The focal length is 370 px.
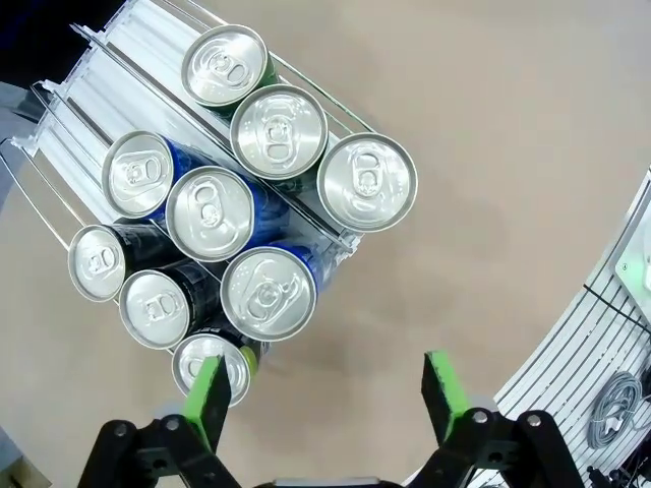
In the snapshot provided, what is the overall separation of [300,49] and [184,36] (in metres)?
0.12

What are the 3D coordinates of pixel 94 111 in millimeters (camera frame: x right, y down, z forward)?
(-252, -146, 321)

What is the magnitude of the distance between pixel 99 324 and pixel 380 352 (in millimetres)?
305

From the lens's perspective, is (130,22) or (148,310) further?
(130,22)

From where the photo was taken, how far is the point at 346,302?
33.5cm

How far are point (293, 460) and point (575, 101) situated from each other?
19.62 inches

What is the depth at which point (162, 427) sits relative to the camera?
9.2 cm

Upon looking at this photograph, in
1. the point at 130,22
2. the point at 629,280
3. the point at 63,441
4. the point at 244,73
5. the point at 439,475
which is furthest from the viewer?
the point at 629,280

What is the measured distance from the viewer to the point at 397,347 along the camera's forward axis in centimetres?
33.7

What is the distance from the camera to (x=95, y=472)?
67 mm

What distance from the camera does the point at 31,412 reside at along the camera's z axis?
1.182 ft

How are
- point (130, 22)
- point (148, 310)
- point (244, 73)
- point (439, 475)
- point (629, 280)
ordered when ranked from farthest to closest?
1. point (629, 280)
2. point (130, 22)
3. point (148, 310)
4. point (244, 73)
5. point (439, 475)

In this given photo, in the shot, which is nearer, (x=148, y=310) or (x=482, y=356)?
(x=148, y=310)

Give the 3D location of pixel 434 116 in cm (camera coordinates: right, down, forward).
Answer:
(10.1, -12.2, 31.8)

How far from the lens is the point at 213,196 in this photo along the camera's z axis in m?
0.19

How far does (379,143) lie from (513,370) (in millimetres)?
291

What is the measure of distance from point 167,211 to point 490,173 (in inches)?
11.13

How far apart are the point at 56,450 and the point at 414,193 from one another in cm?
57.4

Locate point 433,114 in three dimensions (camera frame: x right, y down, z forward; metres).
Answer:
(0.100, -0.124, 0.318)

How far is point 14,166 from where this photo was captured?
33.2 centimetres

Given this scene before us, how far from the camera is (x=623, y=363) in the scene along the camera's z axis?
466 millimetres

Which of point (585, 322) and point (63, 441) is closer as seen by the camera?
point (63, 441)

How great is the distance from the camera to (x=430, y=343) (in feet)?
1.10
